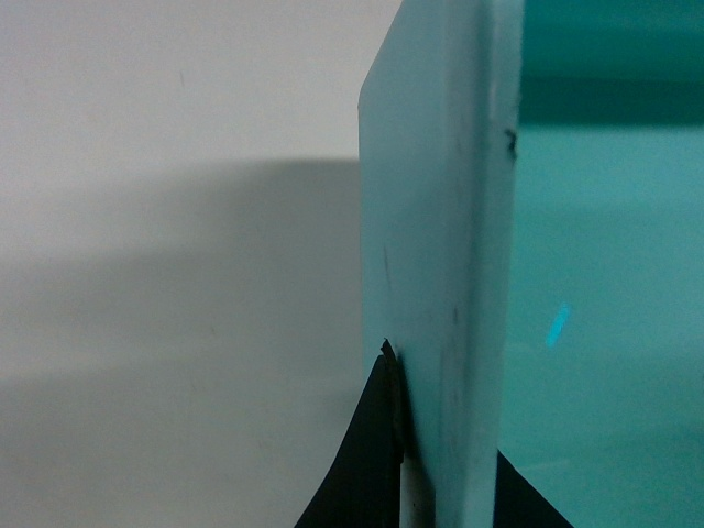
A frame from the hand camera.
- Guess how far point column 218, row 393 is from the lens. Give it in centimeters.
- About 21.0 cm
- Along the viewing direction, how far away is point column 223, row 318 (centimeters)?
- About 20.8 cm
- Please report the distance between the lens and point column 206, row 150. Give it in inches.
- About 7.9 in
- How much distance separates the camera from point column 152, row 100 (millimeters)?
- About 196 mm
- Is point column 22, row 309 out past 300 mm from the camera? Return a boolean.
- False
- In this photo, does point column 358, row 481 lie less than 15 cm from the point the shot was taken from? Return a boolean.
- True
